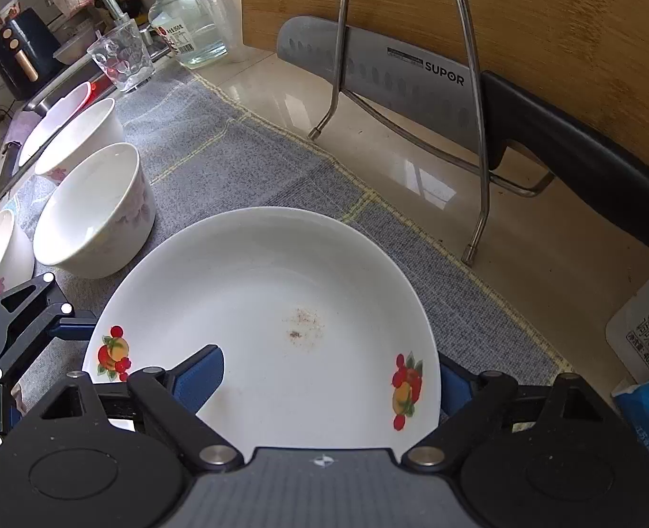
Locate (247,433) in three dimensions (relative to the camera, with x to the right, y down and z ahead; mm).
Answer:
(-37, 81, 153)

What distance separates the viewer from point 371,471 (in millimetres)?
53

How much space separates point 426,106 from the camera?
16.2 centimetres

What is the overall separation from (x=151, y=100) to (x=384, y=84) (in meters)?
0.33

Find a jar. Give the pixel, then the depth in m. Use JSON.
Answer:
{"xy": [188, 20], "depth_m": 0.329}

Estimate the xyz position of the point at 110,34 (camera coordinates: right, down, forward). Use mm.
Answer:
(-315, -340, 367)

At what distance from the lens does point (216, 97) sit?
1.042ft

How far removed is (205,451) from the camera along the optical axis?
0.185 ft

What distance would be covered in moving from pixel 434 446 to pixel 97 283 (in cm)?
25.9

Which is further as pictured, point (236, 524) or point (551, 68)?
point (551, 68)

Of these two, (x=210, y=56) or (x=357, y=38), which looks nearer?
(x=357, y=38)

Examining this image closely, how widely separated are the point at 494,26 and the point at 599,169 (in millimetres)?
75

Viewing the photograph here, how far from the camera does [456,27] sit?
125 millimetres

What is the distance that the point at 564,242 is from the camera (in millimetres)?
169

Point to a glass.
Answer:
[122,58]

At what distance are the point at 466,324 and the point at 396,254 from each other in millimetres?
54

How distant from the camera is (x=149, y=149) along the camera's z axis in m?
0.30

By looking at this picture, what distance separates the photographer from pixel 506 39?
4.51 inches

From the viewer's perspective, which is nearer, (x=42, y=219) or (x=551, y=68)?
(x=551, y=68)
